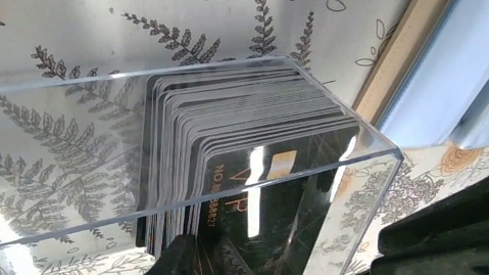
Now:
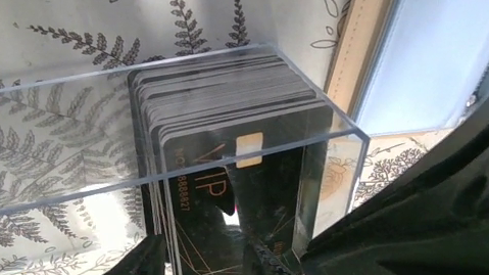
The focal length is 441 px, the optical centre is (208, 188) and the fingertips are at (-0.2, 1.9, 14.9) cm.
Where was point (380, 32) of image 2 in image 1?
[415, 57]
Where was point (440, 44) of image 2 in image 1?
[454, 73]
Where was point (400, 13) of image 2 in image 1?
[436, 42]
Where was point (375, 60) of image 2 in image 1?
[406, 82]
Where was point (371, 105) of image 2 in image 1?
[392, 121]
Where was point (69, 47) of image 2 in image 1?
[155, 40]
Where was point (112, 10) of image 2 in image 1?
[205, 8]
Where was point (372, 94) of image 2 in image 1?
[395, 111]
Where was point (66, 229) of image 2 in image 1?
[96, 229]
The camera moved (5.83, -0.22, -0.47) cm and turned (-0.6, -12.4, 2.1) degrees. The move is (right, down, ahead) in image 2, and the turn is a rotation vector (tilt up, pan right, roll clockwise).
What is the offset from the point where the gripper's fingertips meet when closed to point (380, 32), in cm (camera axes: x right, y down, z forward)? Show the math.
Same point in image 1: (415, 57)
Lens distortion: small
With the camera's turn undone = (415, 57) rotated by (0.6, 12.4, -2.1) degrees = (542, 23)
Parallax in x = 542 - 380 = 162 px
Pixels from centre = 542 - 208 = 334 px
Depth = (focal length * move right - pixels from centre * move ahead) / parallax = (441 * 5.83 - 334 * (-0.47)) / 162 = (2571.03 - (-156.98)) / 162 = 2728.01 / 162 = 16.8 cm
Right of the camera: about 6.7 cm
Down from the camera: about -6.1 cm
From the fingertips = (right, down, depth) - fingertips = (6.7, -6.1, 16.8) - (-0.2, 1.9, 14.9) = (6.9, -8.0, 1.9) cm
Between the fingers? no
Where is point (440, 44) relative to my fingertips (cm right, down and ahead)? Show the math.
Same point in image 1: (454, 73)
Lens distortion: small
With the camera's turn undone = (454, 73) rotated by (0.6, 12.4, -2.1) degrees = (594, 36)
Parallax in x = 594 - 440 = 154 px
Pixels from centre = 594 - 208 = 386 px
Depth = (focal length * move right - pixels from centre * move ahead) / parallax = (441 * 5.83 - 386 * (-0.47)) / 154 = (2571.03 - (-181.42)) / 154 = 2752.45 / 154 = 17.9 cm
Right of the camera = (x - centre x) * depth / focal length = (440 - 208) * 17.9 / 441 = 9.4 cm
Down from the camera = (y - centre y) * depth / focal length = (44 - 188) * 17.9 / 441 = -5.8 cm
From the fingertips = (right, down, depth) - fingertips = (9.4, -5.8, 17.9) - (-0.2, 1.9, 14.9) = (9.6, -7.7, 3.0) cm
Between the fingers? no
